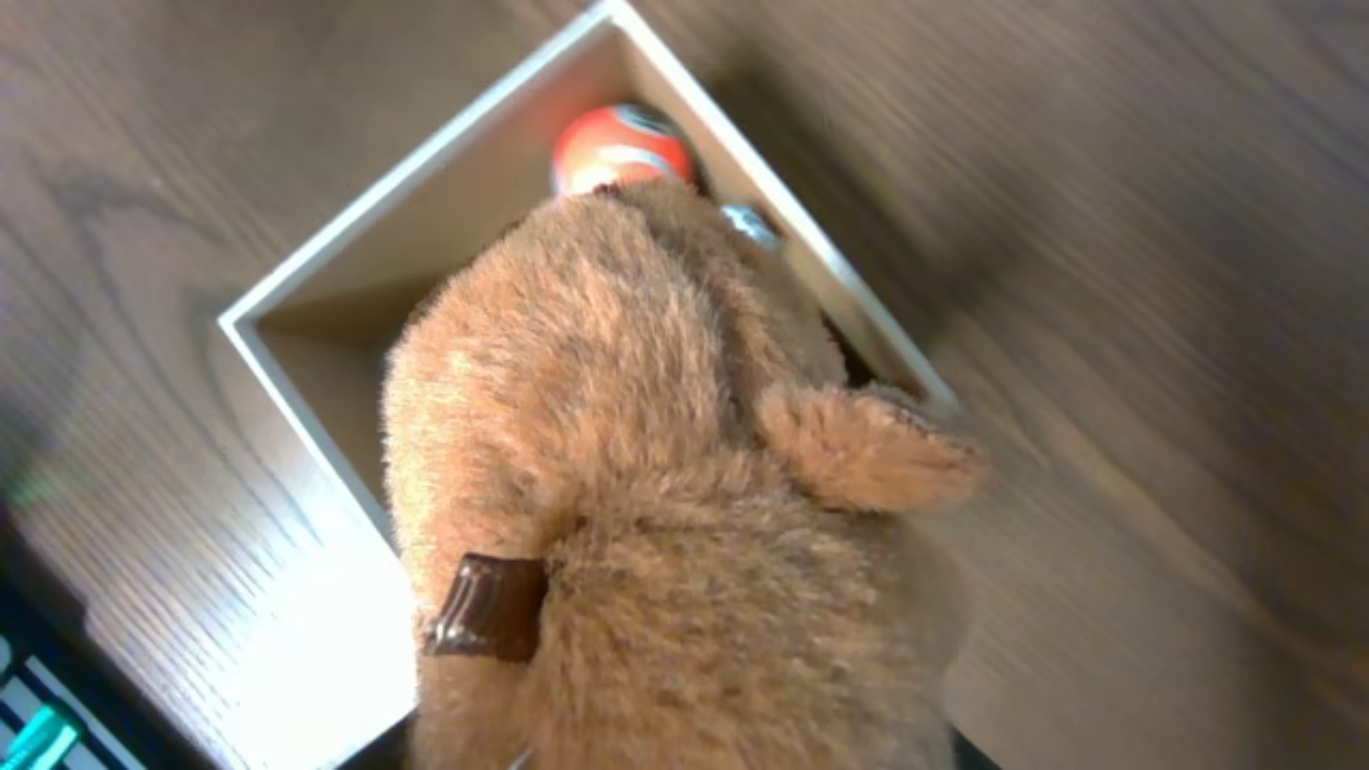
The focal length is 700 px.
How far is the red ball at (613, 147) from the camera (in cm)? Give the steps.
Physical size ≈ 5.4 cm
Edges: (555, 153), (685, 141)
Size in the image = √((685 - 555)² + (153 - 141)²) = 131 px
Distance from the camera = focal length · physical size / size in the image = 700 · 5.4 / 131 = 28.9 cm
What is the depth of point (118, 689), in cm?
35.3
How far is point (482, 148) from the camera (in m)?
0.262
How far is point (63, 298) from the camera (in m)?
0.365
